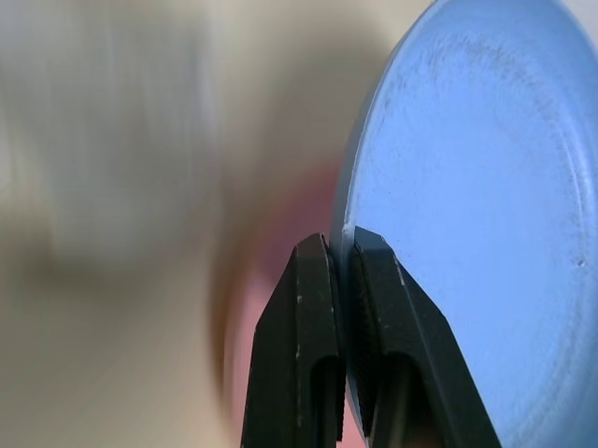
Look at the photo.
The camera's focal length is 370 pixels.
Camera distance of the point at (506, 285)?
about 6.2 in
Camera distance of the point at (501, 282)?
about 6.1 in
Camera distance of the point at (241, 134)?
about 6.8 in
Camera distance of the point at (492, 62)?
about 5.8 in
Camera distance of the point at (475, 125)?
about 5.7 in
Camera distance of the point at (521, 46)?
about 6.0 in
